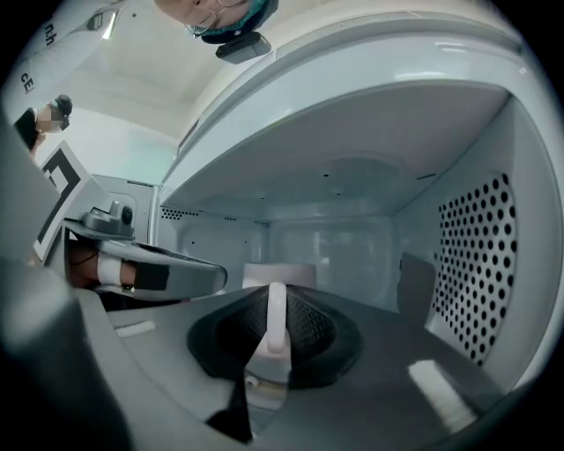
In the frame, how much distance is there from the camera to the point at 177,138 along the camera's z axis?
5.859ft

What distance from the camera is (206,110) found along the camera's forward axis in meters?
1.246

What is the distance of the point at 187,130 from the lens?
165.6cm

